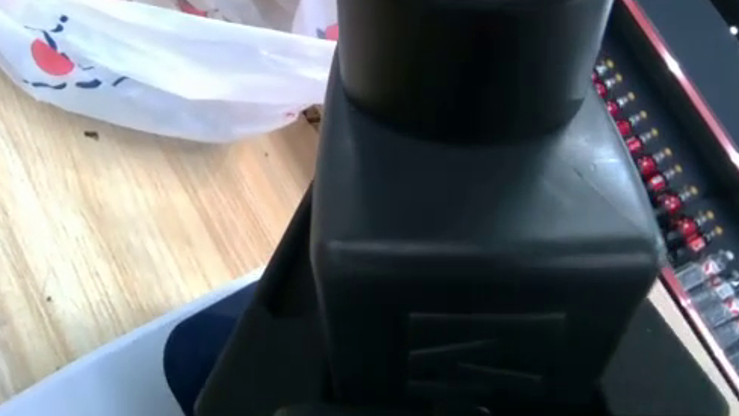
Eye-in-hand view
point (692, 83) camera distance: 171.6 centimeters
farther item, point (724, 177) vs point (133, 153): point (724, 177)
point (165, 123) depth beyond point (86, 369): 12.4 centimeters
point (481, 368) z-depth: 6.2 centimeters
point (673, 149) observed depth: 175.1 centimeters
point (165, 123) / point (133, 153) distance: 2.1 centimeters
